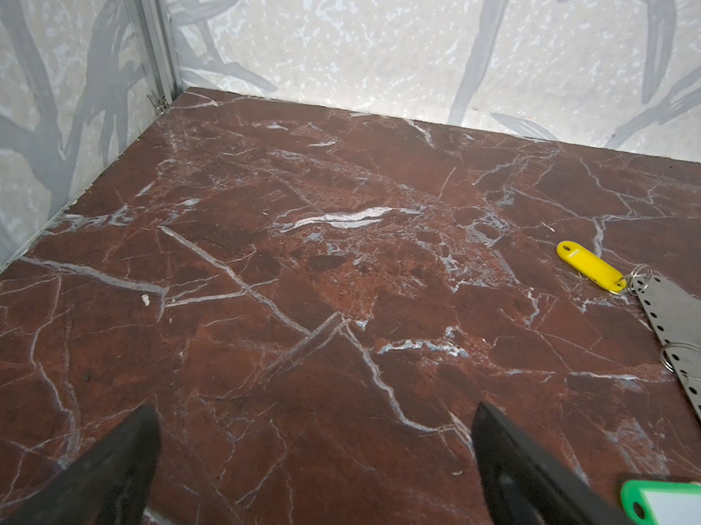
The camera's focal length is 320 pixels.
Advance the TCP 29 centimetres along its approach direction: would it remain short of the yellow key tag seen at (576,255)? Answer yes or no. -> no
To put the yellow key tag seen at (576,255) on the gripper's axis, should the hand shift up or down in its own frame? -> The gripper should go down.
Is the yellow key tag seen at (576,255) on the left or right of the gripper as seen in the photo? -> Right, no doubt.
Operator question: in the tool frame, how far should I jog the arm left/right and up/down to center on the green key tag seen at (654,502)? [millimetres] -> The gripper should go 161 millimetres to the right and 82 millimetres down.
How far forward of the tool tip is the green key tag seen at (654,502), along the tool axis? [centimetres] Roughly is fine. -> Roughly 2 centimetres ahead of the tips.
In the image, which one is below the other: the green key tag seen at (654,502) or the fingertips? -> The green key tag seen at (654,502) appears below the fingertips in the image.
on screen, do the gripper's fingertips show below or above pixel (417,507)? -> In the picture, the gripper's fingertips are above pixel (417,507).
